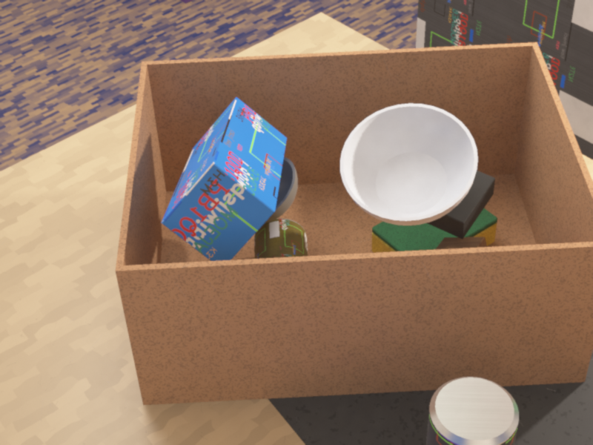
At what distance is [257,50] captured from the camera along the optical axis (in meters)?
1.360

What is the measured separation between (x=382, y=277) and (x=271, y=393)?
17.0cm

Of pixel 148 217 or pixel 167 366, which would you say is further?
pixel 148 217

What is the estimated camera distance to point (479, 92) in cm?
107.3

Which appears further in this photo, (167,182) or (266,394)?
(167,182)

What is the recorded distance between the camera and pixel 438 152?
0.951 metres

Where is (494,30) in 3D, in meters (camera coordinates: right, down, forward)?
(0.287, -0.279, 1.491)

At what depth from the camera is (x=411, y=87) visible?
106.5cm

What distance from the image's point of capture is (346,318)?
33.95 inches

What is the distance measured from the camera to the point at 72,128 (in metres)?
2.725

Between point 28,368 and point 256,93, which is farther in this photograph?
point 256,93

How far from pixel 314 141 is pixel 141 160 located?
22.2cm

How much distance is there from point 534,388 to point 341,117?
1.140 ft

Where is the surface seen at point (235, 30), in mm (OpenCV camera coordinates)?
(-182, -573, 3067)

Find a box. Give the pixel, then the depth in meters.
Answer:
(228, 184), 0.834 meters

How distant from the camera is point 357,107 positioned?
42.47 inches

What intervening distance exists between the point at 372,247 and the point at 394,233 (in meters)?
0.034

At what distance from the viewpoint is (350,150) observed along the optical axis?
938 millimetres
